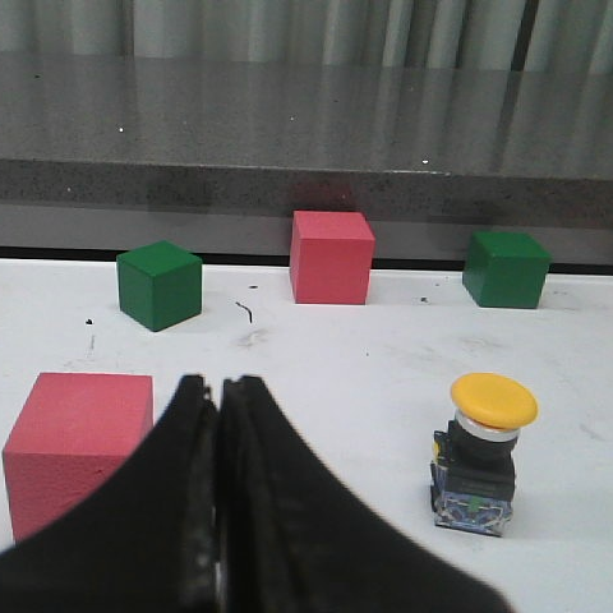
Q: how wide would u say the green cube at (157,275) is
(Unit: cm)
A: About 6.4 cm.
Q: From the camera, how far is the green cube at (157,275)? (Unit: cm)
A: About 45.8 cm.
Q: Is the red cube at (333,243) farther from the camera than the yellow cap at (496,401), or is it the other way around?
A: The red cube.
